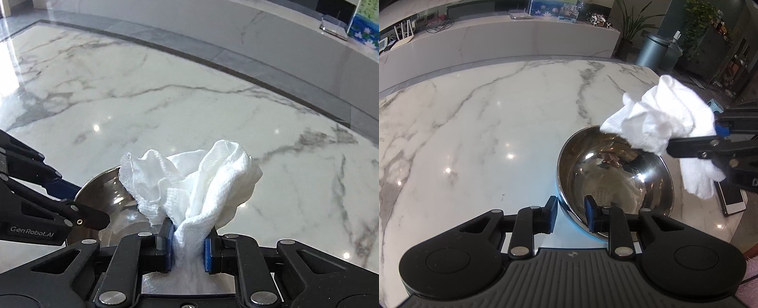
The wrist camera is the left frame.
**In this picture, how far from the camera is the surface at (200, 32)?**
Approximately 140.0 cm.

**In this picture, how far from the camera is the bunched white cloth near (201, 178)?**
Approximately 12.9 cm.

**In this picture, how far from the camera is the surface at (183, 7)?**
Approximately 133.3 cm.

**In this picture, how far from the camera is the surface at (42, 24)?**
Approximately 166.7 cm.

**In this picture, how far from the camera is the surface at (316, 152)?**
Approximately 37.5 cm.

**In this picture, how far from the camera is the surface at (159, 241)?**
Approximately 9.8 cm.

